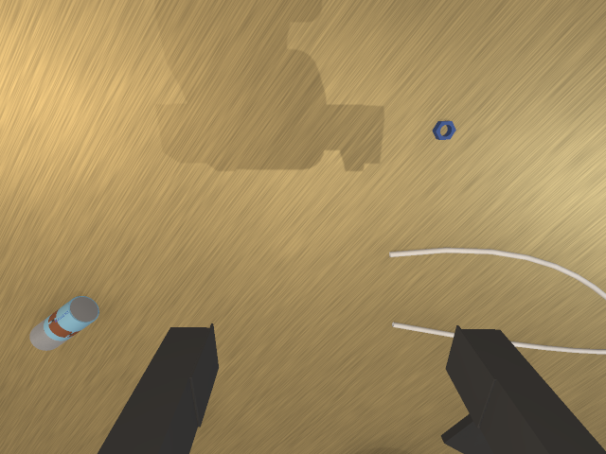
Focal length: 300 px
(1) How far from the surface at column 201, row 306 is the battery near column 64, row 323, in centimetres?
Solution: roughly 10.7 centimetres
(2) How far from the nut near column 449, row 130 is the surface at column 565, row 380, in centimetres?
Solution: roughly 31.4 centimetres
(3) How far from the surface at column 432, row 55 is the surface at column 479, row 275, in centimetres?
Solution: roughly 18.9 centimetres
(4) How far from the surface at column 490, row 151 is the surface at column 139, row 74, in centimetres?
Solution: roughly 26.1 centimetres
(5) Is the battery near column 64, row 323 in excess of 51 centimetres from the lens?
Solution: No.
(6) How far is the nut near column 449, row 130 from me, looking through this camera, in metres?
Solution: I'd say 0.224 metres.
